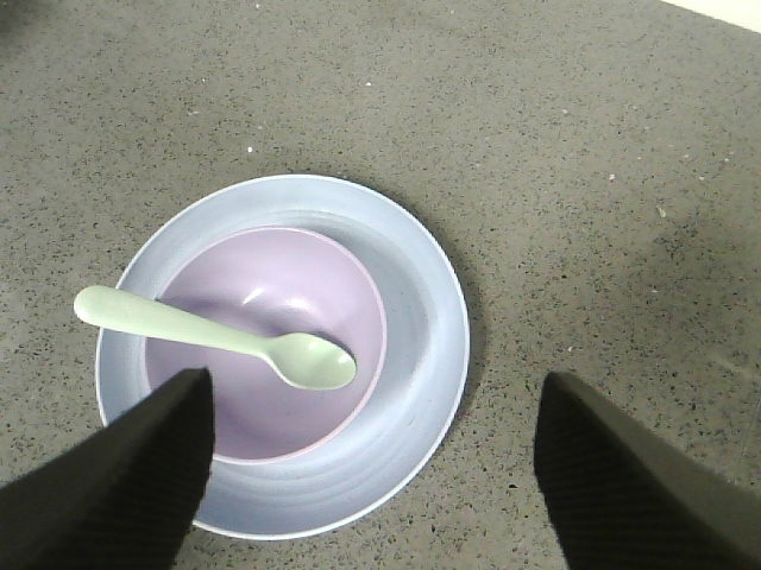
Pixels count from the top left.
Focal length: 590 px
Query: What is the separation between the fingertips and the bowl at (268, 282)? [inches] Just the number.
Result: 10.4
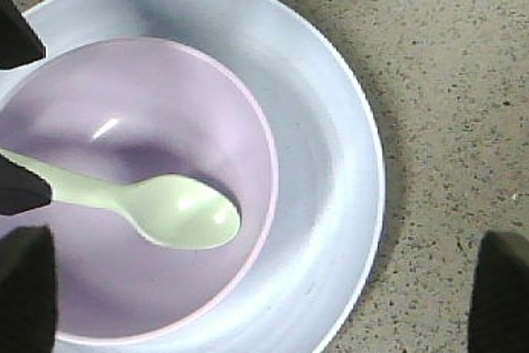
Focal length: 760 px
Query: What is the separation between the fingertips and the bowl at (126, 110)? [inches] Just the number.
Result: 10.3
